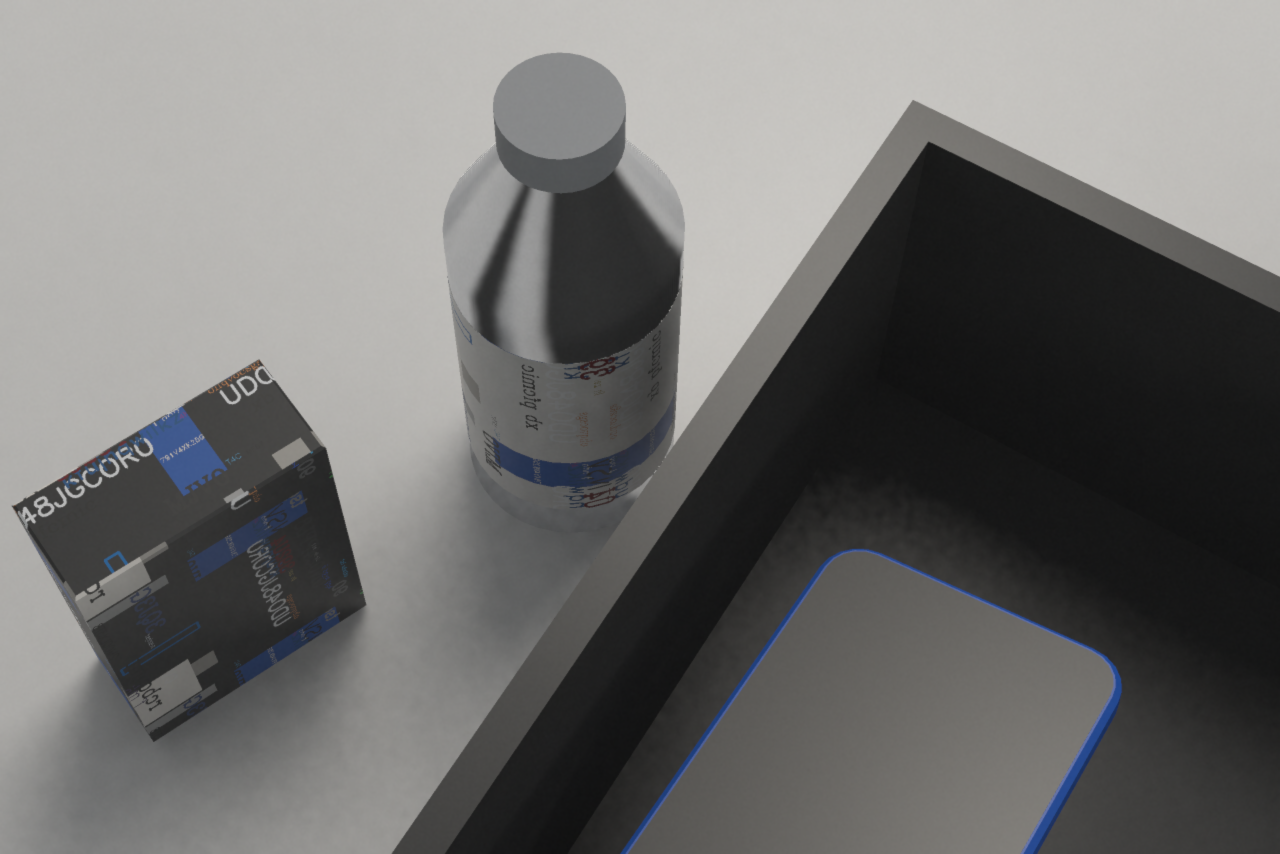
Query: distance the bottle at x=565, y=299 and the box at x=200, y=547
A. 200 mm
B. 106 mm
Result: B.
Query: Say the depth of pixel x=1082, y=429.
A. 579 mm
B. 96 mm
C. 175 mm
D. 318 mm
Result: A.
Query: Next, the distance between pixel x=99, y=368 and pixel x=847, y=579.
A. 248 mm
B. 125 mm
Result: A.
